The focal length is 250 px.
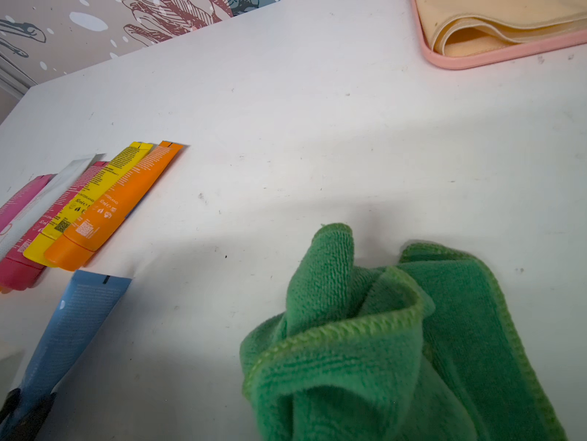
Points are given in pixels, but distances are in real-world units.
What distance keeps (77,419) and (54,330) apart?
0.064 m

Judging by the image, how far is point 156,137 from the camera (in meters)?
0.292

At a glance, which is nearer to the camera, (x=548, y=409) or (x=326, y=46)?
(x=548, y=409)

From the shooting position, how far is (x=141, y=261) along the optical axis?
21.8 centimetres

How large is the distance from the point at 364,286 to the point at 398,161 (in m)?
0.108

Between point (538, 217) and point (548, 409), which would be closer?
point (548, 409)

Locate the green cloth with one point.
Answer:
(395,335)

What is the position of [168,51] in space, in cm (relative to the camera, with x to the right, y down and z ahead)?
(-19.2, -24.4, 39.3)

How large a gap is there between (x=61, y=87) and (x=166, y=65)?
0.295m

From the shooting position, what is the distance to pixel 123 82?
16.05 inches

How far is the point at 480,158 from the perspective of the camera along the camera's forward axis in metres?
0.140

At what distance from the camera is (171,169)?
0.254m

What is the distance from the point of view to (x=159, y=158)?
0.252 m

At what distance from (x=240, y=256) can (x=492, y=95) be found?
19.8 cm

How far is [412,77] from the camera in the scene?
18.4 cm

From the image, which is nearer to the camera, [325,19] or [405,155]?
[405,155]

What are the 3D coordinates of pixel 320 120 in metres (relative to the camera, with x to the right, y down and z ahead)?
(0.023, -0.077, 0.202)

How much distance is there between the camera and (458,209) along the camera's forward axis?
13.5cm
